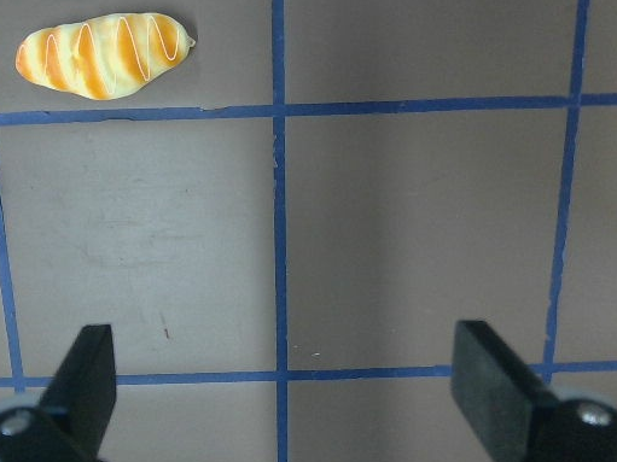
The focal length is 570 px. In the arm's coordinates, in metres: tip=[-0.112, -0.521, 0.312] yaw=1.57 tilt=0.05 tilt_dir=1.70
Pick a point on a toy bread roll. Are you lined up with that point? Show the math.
Toy bread roll: at (106, 57)
Spot straight below the gripper: (247, 168)
Gap right in the picture ≈ -0.103 m
Gap up in the picture ≈ 0.090 m
Picture right, in the arm's axes = (cos(yaw), sin(yaw)) = (cos(1.57), sin(1.57)) = (0.001, 1.000)
Picture up, in the arm's axes = (-sin(yaw), cos(yaw)) = (-1.000, 0.001)
Move = gap right × picture right + gap up × picture up = -0.103 × (0.001, 1.000) + 0.090 × (-1.000, 0.001) = (-0.090, -0.103) m
New position = tip + move = (-0.112, -0.521) + (-0.090, -0.103) = (-0.202, -0.624) m
Length of the move = √((-0.090)² + (-0.103)²) = 0.137 m
Lined up (within 0.02 m)? 0.137 ≥ 0.02, so no
